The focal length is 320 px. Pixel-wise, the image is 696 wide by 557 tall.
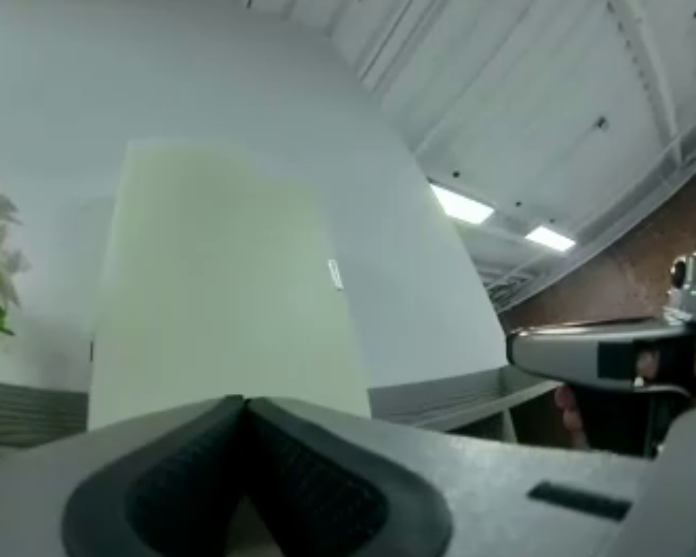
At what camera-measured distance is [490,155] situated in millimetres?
2595

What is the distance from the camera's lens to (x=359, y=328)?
1.485 ft

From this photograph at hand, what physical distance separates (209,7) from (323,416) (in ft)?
4.85

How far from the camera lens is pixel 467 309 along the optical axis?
649mm

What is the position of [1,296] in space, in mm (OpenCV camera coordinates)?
(-266, 22, 155)

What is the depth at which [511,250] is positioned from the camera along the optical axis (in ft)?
13.57

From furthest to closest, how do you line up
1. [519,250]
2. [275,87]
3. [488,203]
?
[519,250], [488,203], [275,87]

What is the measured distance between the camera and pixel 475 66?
6.071 ft

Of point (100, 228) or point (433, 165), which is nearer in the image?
point (100, 228)

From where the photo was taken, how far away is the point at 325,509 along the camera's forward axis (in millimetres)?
75

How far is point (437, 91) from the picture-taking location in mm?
1956

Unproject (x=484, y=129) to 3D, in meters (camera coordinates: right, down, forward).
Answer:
(1.090, -1.096, 2.339)

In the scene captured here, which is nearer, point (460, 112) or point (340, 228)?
point (340, 228)

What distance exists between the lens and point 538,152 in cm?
274.6

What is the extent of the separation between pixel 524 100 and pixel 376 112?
1860mm

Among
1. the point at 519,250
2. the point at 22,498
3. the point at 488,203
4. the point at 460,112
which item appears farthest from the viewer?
the point at 519,250

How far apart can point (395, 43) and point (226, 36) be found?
1.18 m

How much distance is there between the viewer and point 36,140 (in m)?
0.28

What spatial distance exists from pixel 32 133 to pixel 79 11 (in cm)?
62.0

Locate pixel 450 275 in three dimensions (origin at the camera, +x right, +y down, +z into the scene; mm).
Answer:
(211, -5, 680)

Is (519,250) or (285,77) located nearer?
(285,77)

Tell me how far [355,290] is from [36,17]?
1.00 m

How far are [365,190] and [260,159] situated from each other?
24.0 cm
